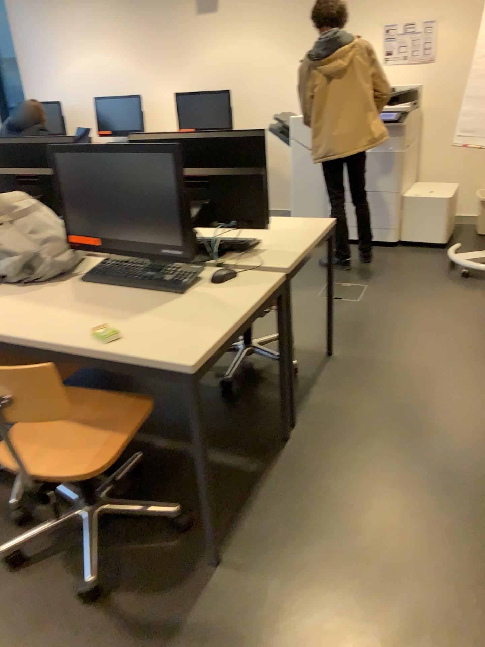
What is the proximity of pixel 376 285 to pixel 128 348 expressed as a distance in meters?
2.51

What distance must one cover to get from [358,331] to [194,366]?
6.03ft

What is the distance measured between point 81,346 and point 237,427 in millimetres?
964

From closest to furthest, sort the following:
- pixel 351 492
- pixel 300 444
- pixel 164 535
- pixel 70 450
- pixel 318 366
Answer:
1. pixel 70 450
2. pixel 164 535
3. pixel 351 492
4. pixel 300 444
5. pixel 318 366

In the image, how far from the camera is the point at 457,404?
2.35 metres

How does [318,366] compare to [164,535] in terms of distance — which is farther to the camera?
[318,366]

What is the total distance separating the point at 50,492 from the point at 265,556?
0.85 m

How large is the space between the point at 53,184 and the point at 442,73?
3477 mm

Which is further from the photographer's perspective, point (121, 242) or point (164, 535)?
point (121, 242)

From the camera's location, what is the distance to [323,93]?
136 inches

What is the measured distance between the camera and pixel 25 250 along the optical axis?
2023 millimetres

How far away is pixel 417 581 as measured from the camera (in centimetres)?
158

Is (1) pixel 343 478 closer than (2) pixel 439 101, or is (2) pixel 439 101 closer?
(1) pixel 343 478

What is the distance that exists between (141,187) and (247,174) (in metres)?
0.47

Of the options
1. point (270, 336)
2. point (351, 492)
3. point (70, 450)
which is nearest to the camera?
point (70, 450)

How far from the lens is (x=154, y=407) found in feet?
8.15

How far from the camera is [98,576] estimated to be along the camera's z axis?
1.68 m

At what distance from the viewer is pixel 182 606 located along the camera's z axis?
5.14 feet

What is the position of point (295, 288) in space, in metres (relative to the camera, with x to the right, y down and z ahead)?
(0.38, -0.20, 3.76)

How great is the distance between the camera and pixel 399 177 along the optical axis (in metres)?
4.22

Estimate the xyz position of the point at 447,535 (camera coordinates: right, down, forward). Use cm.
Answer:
(66, 70, 172)

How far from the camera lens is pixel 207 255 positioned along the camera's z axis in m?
2.14

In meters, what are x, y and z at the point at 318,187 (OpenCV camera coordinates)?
(0.66, -1.11, 4.60)
